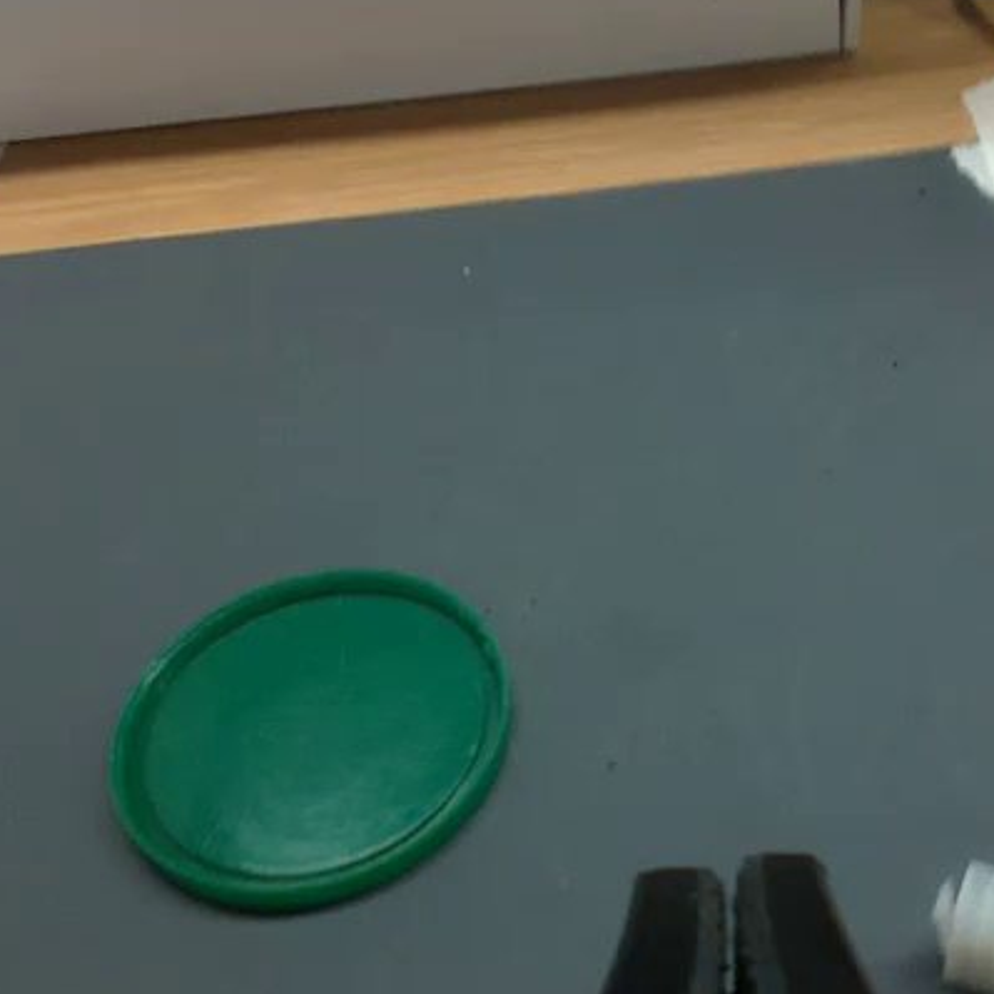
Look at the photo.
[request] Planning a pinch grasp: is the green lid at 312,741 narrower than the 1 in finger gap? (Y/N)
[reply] N
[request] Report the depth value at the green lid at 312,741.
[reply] approx. 32.5 cm
